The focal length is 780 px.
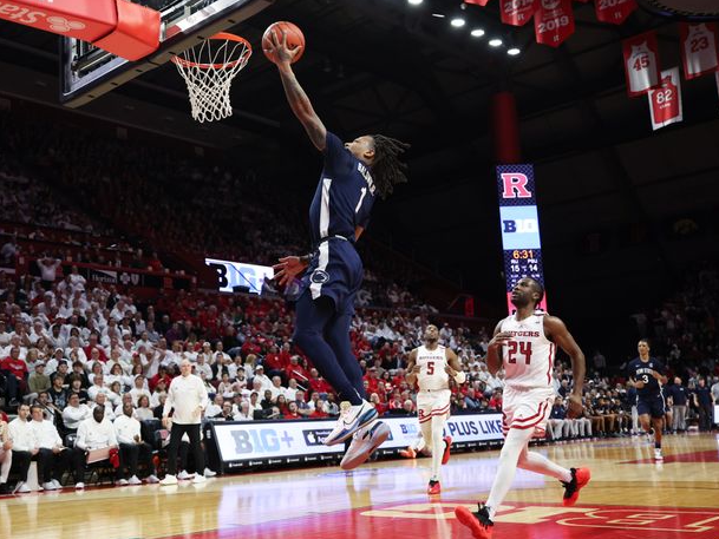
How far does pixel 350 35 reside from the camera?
25.0 meters

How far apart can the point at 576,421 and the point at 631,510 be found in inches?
681

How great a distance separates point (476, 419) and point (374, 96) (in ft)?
49.8

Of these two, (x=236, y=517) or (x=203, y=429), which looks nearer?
(x=236, y=517)

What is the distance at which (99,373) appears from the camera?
1322 centimetres

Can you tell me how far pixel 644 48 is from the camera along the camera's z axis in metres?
18.1

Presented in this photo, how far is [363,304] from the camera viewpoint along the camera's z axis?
2632cm

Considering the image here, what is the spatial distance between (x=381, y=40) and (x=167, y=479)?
703 inches

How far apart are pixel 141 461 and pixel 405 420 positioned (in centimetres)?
583

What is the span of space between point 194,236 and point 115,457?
14319 millimetres

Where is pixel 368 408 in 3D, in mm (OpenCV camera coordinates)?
(54, 825, 4635)

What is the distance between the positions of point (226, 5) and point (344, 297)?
13.6ft

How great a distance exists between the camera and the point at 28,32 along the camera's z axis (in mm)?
23705

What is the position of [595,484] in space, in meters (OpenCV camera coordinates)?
(2.63, 2.40, 8.88)

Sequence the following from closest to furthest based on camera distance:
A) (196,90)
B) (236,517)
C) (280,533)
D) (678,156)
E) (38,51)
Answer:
(280,533) → (236,517) → (196,90) → (38,51) → (678,156)

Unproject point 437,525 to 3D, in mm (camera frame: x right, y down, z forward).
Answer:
(585, 1933, 5930)

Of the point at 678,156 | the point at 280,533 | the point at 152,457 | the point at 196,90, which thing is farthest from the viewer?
the point at 678,156

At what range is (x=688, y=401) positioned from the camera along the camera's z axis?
25.6 metres

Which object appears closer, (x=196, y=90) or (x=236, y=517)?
(x=236, y=517)

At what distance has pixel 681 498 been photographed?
23.2 ft

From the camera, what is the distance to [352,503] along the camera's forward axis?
778 centimetres

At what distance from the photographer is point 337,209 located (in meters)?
4.60

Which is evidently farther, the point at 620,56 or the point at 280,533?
the point at 620,56
